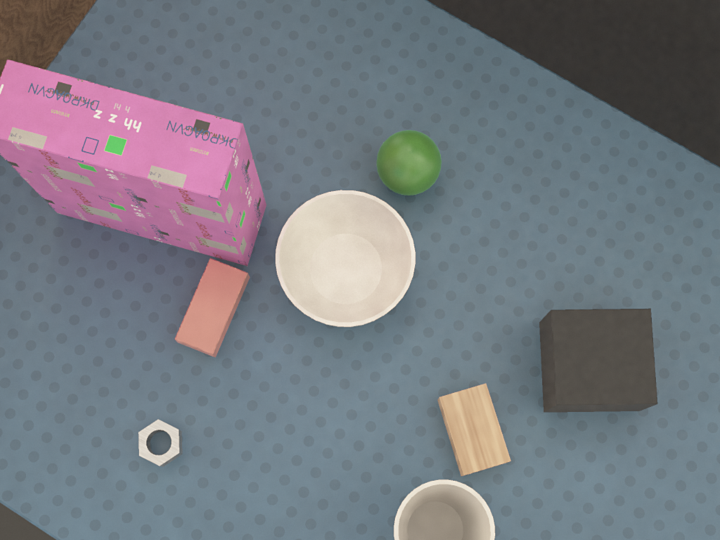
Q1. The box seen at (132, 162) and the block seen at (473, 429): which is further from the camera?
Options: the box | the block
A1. the block

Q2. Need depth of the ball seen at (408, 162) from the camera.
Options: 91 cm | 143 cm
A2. 91 cm

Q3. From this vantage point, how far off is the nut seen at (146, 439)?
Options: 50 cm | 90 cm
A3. 90 cm

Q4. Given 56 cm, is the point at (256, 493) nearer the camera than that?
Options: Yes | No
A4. No

